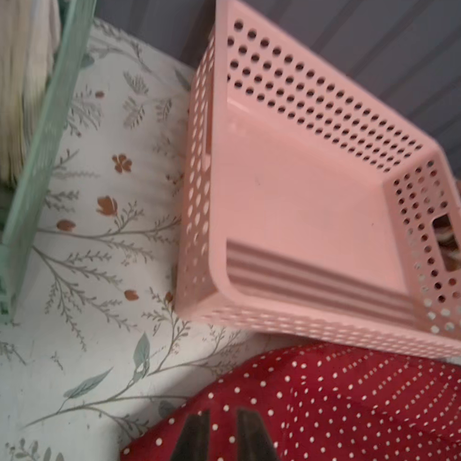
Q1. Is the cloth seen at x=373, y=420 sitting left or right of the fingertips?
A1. right

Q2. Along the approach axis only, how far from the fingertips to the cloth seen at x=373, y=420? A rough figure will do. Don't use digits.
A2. twelve centimetres

